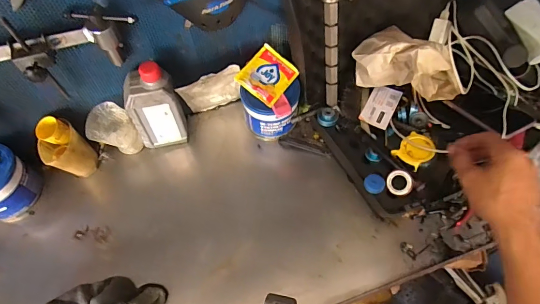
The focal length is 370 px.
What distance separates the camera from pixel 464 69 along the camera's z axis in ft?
2.165

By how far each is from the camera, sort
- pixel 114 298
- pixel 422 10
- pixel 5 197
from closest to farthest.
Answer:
pixel 114 298 < pixel 5 197 < pixel 422 10

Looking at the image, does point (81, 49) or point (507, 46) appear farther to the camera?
point (507, 46)

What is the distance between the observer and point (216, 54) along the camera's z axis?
63.5 cm

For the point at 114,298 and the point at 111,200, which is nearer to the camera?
the point at 114,298

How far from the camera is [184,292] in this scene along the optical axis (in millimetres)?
562

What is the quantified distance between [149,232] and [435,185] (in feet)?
1.551

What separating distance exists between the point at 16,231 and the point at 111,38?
376mm

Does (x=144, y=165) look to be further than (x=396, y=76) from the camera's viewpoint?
Yes

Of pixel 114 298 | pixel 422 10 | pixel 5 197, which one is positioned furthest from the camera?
pixel 422 10

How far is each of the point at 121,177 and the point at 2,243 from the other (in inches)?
8.40

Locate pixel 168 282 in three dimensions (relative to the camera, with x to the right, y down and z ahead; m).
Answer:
(-0.160, 0.205, 0.572)

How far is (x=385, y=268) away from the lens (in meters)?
0.557

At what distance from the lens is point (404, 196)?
1.813ft

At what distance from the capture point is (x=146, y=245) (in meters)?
0.611

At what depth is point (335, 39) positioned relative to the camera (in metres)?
0.550

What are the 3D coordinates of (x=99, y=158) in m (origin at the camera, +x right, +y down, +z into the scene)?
(-0.309, 0.011, 0.664)

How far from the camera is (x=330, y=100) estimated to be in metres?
0.633

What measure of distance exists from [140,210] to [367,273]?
39.8cm

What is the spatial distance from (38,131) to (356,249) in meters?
0.542

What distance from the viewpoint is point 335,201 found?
619 millimetres

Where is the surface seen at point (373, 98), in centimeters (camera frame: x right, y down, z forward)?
(18.6, -9.7, 65.4)

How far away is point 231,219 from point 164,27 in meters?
0.327
